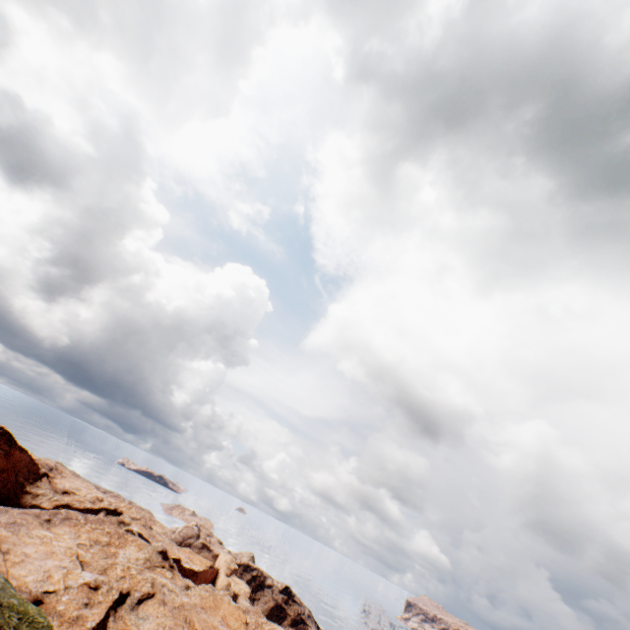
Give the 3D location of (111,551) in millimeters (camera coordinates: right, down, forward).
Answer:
(-32084, 37367, 49719)

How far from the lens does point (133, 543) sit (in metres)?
55.8

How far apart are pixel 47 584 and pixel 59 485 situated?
44530mm

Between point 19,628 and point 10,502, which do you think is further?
point 10,502

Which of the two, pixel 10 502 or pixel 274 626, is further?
pixel 274 626

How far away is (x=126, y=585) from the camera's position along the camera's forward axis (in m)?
37.8

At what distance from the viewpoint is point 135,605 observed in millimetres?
36625

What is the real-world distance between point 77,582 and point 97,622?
18.0 ft

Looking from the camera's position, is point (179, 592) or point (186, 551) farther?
point (186, 551)

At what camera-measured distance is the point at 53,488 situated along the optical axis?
65.4 meters

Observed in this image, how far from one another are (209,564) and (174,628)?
45.7 m

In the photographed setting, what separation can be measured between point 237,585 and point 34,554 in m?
54.9

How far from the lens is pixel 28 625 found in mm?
26516

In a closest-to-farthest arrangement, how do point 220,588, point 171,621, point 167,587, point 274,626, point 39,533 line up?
point 171,621 < point 39,533 < point 167,587 < point 274,626 < point 220,588

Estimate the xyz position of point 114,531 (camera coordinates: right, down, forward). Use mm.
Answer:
(-35235, 38005, 55406)

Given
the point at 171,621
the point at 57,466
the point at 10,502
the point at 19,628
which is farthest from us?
the point at 57,466

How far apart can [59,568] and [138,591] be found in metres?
9.32

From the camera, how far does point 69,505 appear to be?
6147 cm

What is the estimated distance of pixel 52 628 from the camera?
28.4 meters

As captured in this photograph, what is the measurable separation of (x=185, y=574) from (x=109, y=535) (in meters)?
21.7

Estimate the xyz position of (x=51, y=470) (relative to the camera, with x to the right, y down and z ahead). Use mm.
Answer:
(-58411, 34392, 69875)

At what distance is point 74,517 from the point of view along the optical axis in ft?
168

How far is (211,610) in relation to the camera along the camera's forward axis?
146 feet
